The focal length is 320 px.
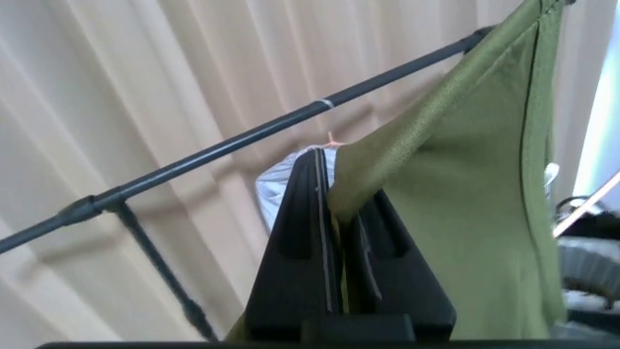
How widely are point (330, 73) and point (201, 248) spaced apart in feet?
1.775

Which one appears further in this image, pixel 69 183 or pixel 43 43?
pixel 69 183

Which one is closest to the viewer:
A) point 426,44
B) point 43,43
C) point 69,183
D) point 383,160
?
point 383,160

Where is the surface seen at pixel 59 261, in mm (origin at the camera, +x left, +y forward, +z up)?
(498, 633, -174)

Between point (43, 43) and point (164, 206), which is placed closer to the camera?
point (43, 43)

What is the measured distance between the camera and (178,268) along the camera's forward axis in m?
0.770

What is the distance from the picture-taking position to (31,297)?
669 millimetres

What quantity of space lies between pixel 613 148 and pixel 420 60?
1.043m

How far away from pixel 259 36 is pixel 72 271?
0.615 m

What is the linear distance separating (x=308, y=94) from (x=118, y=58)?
390 millimetres

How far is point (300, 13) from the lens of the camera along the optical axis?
2.240 feet

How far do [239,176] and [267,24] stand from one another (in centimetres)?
31.8

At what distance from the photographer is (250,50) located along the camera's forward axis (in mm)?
662

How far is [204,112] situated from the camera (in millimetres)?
613

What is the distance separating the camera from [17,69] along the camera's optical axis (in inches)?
18.89

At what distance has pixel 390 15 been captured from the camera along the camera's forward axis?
767 millimetres

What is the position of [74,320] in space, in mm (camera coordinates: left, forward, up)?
(527, 712, -328)

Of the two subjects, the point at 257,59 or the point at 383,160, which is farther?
the point at 257,59

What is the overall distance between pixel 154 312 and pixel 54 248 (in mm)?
308

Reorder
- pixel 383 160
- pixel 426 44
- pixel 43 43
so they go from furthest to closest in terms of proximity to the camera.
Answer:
pixel 426 44
pixel 43 43
pixel 383 160

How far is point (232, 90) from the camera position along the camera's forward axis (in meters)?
0.702

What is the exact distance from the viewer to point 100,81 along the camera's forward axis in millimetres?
594

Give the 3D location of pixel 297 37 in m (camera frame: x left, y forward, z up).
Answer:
(0.029, 0.701, 0.297)
